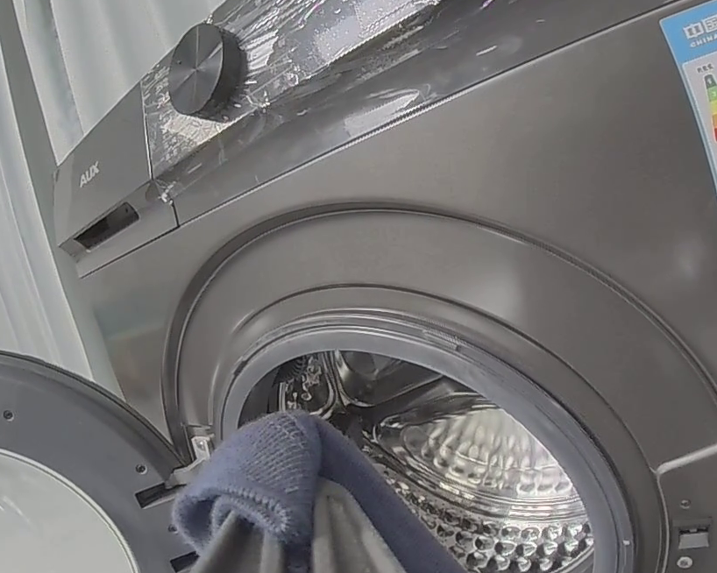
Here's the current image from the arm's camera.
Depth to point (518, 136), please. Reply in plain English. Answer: The z-distance from the camera to point (518, 136) is 7.4 inches.
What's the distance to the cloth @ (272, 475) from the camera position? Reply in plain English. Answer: The distance from the camera to the cloth @ (272, 475) comes out to 3.1 inches.
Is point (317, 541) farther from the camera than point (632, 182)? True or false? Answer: false
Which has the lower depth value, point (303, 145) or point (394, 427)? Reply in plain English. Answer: In this photo, of point (303, 145) and point (394, 427), the one closer to the camera is point (303, 145).
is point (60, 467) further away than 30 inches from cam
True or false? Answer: false
